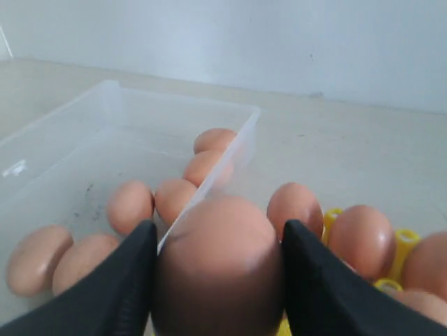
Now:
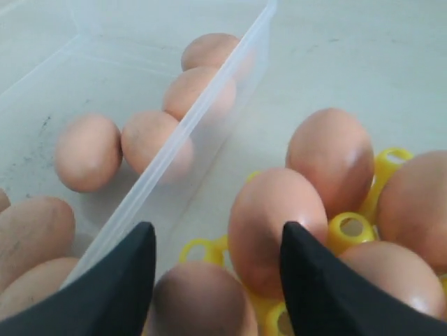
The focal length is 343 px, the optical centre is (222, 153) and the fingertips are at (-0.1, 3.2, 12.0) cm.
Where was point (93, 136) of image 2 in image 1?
[136, 195]
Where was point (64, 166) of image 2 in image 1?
[115, 217]
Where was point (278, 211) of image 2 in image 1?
[267, 239]
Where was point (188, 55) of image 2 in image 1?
[200, 142]
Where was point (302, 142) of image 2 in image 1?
[275, 204]
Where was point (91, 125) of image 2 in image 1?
[135, 187]
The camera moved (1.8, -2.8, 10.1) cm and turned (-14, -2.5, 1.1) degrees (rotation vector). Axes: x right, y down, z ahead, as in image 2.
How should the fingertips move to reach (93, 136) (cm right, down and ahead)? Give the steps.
In image 1: (136, 195)
Lens distortion: small
With the camera's turn undone = (136, 195) rotated by (14, 2.5, -1.1) degrees = (152, 112)
Disparity in x = 152 − 93 = 59 px
Pixels from centre = 152 − 222 = -70 px
Depth = (focal length × move right − pixels from centre × move ahead) ÷ disparity = (343 × 1.8 − (-70) × 10.1) ÷ 59 = (617.4 − (-707)) ÷ 59 = 1324.4 ÷ 59 = 22.4 cm
Right of the camera = (x − centre x) × depth ÷ focal length = (93 − 222) × 22.4 ÷ 343 = -8.4 cm
Down from the camera = (y − centre y) × depth ÷ focal length = (136 − 153) × 22.4 ÷ 343 = -1.1 cm
Offset = (right, down, depth) − fingertips = (-8.4, -1.1, 22.4) − (-0.1, 3.2, 12.0) = (-8.3, -4.3, 10.4) cm
Would the fingertips close on that exact spot? no
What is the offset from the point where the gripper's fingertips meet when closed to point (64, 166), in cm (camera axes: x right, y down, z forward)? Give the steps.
In image 1: (115, 217)
Lens distortion: small
With the camera's turn undone = (115, 217) rotated by (14, 2.5, -1.1) degrees = (133, 134)
Disparity in x = 133 − 64 = 69 px
Pixels from centre = 133 − 222 = -89 px
Depth = (focal length × move right − pixels from centre × move ahead) ÷ disparity = (343 × 1.8 − (-89) × 10.1) ÷ 69 = (617.4 − (-898.9)) ÷ 69 = 1516.3 ÷ 69 = 22.0 cm
Right of the camera = (x − centre x) × depth ÷ focal length = (64 − 222) × 22.0 ÷ 343 = -10.1 cm
Down from the camera = (y − centre y) × depth ÷ focal length = (166 − 153) × 22.0 ÷ 343 = 0.8 cm
Offset = (right, down, depth) − fingertips = (-10.1, 0.8, 22.0) − (-0.1, 3.2, 12.0) = (-10.0, -2.4, 10.0) cm
Would the fingertips close on that exact spot? no
